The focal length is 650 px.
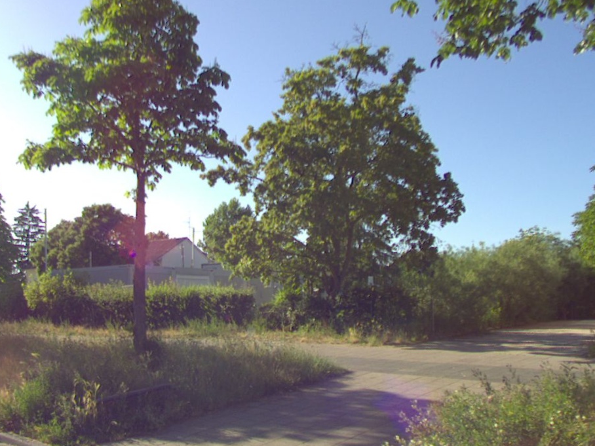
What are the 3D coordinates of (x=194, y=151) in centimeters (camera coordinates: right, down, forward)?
(-165, -112, 1050)

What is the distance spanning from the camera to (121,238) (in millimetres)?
49362

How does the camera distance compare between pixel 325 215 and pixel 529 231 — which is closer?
pixel 325 215

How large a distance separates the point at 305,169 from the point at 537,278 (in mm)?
10102

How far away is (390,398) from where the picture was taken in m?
9.02

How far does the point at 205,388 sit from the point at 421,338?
943cm

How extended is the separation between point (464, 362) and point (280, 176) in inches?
257

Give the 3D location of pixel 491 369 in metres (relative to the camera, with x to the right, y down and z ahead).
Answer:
(3.27, 2.45, 11.66)

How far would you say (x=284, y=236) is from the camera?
1770 centimetres

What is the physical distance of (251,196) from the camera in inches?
697

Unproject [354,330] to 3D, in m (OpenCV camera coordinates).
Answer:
(1.50, 2.79, 17.72)

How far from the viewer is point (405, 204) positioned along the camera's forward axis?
53.9ft

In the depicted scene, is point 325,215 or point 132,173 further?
point 325,215

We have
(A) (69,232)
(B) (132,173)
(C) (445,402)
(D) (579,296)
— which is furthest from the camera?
(A) (69,232)

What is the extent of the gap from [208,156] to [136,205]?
135 cm

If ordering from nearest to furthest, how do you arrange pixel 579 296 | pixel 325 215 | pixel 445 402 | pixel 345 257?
pixel 445 402, pixel 325 215, pixel 345 257, pixel 579 296

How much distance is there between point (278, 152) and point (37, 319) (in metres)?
14.7

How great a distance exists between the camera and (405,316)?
1737 cm

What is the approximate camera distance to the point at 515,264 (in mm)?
22947

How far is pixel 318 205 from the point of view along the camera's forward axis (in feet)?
52.5

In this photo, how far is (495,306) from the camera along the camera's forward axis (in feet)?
62.8

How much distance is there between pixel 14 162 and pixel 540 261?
18.4 m
